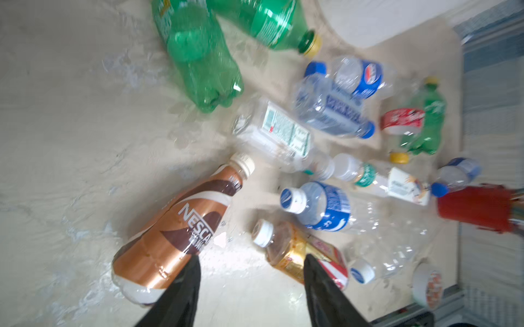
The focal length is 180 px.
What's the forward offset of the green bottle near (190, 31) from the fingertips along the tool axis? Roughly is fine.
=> 14 cm
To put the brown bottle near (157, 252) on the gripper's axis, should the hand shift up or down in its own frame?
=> down
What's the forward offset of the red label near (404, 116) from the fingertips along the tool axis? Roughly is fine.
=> 27 cm
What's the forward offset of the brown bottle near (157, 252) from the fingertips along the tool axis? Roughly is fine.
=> 4 cm
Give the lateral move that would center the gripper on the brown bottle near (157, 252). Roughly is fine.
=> 8 cm left
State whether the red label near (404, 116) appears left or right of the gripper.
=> right
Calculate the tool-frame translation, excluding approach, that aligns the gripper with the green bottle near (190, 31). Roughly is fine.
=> 5 cm left, then 11 cm up
